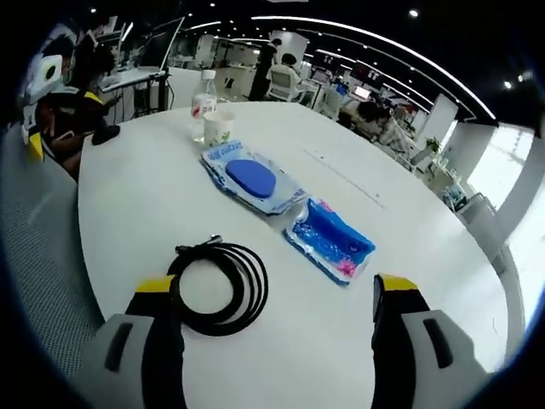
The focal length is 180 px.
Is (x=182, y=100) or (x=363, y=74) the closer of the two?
(x=182, y=100)

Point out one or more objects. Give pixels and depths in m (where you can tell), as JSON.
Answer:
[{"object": "black rubbery cable", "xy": [220, 285]}, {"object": "clear plastic bottle", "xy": [202, 106]}, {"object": "smooth matt white table", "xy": [128, 196], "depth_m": 0.231}]

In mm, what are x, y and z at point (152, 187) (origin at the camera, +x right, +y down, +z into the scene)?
(-218, -23, 262)

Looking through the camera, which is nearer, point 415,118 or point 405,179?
point 405,179

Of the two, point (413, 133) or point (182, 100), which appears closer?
point (182, 100)

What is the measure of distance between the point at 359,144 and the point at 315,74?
3226 mm

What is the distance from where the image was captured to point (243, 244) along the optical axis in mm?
242

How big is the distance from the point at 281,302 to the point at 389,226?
326 millimetres

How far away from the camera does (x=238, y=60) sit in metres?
4.323

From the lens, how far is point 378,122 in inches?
75.41

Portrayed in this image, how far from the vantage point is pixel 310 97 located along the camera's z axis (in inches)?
123.40

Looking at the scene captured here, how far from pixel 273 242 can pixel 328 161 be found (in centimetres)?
34.9

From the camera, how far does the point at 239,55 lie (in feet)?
13.777

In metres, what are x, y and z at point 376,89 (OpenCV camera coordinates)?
(1.756, -1.935, 2.335)

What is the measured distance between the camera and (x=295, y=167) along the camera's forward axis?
434mm

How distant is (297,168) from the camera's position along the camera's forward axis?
1.420 feet

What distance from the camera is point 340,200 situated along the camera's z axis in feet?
1.259

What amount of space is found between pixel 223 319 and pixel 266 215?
0.167 metres
